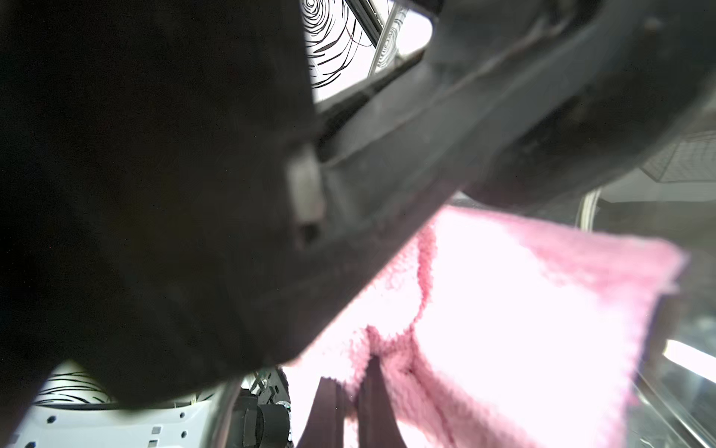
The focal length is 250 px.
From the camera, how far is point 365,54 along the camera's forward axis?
0.663 m

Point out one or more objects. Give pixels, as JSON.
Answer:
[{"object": "pink cloth", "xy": [523, 311]}]

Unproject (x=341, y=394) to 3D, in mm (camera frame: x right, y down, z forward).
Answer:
(-3, 47, 75)

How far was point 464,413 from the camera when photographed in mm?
83

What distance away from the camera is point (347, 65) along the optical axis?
2.111 feet

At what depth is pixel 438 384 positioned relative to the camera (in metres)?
0.088

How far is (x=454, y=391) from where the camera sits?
0.086 m

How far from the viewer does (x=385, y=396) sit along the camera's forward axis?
7.3 cm

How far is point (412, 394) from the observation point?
8.1cm

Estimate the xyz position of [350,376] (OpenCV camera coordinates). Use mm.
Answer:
(0, 43, 76)

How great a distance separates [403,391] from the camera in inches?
3.18
